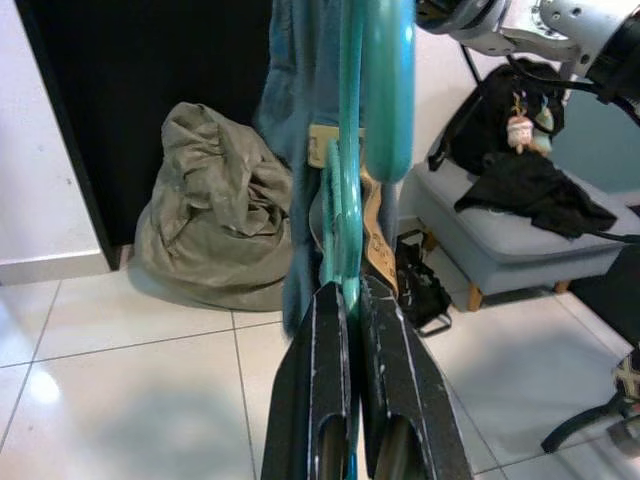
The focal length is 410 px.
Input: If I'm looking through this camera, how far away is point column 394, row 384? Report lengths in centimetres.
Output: 6.8 centimetres
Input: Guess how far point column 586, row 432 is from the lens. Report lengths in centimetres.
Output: 100.0 centimetres
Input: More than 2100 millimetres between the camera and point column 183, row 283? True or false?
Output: False
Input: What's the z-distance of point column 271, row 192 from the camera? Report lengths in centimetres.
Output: 107.2 centimetres
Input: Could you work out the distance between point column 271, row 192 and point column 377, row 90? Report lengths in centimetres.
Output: 102.5 centimetres
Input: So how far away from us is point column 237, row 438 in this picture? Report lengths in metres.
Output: 0.904 metres
